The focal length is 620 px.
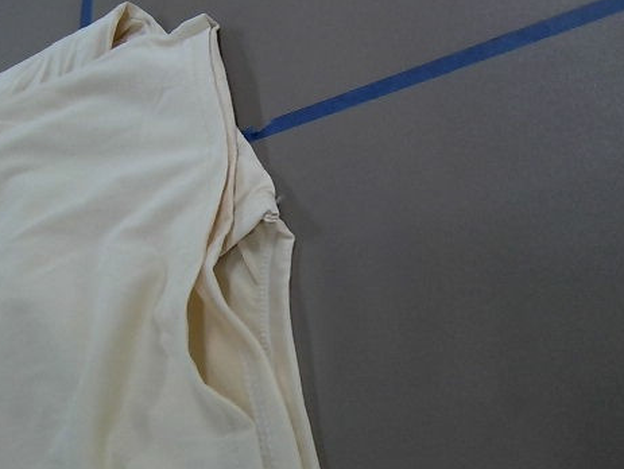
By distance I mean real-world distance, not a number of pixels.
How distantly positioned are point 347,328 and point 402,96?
119 millimetres

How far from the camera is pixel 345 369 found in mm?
274

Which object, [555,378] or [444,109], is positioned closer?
[555,378]

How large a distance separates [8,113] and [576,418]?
394 mm

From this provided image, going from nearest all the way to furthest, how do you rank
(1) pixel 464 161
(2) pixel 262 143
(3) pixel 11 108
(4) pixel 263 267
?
(1) pixel 464 161, (4) pixel 263 267, (2) pixel 262 143, (3) pixel 11 108

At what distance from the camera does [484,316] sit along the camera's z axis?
0.835 feet

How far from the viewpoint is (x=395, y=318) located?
10.71 inches

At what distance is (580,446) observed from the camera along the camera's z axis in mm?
222

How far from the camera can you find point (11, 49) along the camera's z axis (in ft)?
1.593

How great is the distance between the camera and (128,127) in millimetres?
386

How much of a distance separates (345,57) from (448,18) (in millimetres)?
58

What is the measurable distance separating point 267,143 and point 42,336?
6.24 inches

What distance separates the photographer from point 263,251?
314 mm

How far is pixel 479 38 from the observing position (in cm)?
30.2

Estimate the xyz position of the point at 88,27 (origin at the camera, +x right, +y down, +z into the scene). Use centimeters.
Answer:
(-14.8, -13.8, 42.6)

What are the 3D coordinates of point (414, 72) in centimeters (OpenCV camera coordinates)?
(5.2, -8.2, 31.2)

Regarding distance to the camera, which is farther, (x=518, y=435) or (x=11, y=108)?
(x=11, y=108)

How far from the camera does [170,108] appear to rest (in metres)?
0.372

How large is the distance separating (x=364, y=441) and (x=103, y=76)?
0.282 metres

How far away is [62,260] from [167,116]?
0.331 feet

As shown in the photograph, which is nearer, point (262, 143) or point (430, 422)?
point (430, 422)

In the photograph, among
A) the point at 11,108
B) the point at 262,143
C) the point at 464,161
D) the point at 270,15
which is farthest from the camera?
the point at 11,108

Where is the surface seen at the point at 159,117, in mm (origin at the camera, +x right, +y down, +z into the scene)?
(-89, -69, 375)
